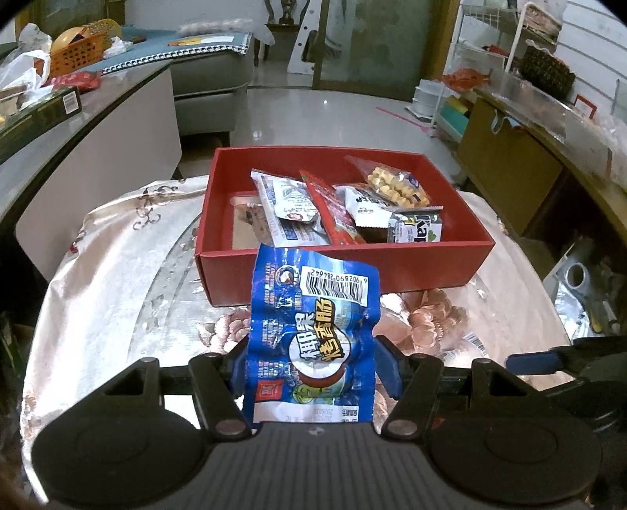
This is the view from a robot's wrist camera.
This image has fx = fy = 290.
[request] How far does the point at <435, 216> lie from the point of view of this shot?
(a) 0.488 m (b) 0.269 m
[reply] (b)
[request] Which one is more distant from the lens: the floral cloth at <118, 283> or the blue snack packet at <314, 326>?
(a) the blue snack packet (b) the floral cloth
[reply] (b)
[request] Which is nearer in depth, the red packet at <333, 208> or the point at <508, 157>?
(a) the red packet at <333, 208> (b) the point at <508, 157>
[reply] (a)
